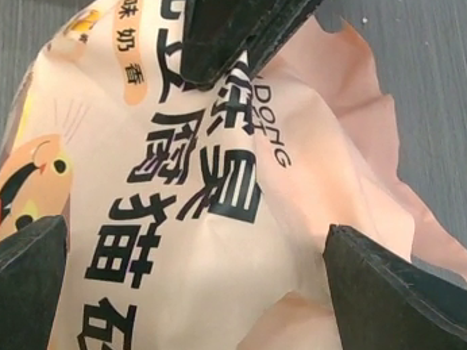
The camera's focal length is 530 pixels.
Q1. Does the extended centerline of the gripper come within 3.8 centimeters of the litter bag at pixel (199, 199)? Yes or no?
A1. yes

